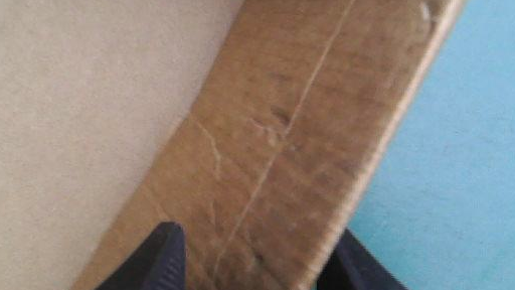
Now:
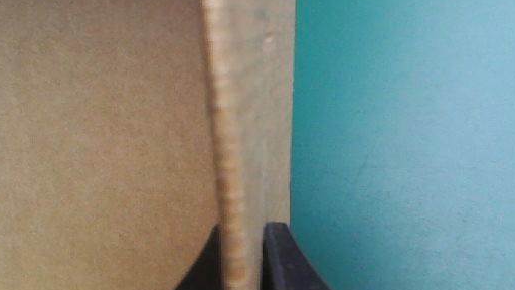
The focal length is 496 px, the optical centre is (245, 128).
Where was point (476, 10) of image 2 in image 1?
out of view
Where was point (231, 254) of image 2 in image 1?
moved
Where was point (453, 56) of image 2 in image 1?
out of view
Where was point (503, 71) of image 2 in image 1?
out of view
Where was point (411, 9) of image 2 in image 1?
out of view
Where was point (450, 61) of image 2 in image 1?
out of view
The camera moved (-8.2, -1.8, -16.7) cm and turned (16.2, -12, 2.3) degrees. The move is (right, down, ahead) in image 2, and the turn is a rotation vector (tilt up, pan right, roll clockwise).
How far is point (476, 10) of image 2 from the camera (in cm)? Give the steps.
Same point in image 1: out of view, so can't triangulate
Depth ≈ 40.8 cm
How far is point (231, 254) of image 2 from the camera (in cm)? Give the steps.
Same point in image 1: it moved, so can't triangulate
Depth ≈ 8.6 cm
